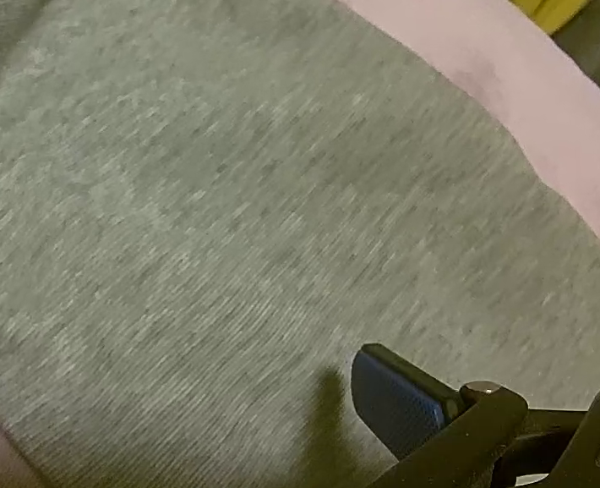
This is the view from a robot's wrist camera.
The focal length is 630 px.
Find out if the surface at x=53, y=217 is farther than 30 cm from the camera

no

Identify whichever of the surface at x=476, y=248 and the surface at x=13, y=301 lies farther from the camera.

surface at x=476, y=248

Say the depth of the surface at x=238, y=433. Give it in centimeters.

14.6

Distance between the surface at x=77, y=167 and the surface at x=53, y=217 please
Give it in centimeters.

1.6

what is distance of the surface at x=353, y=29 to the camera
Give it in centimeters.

21.8

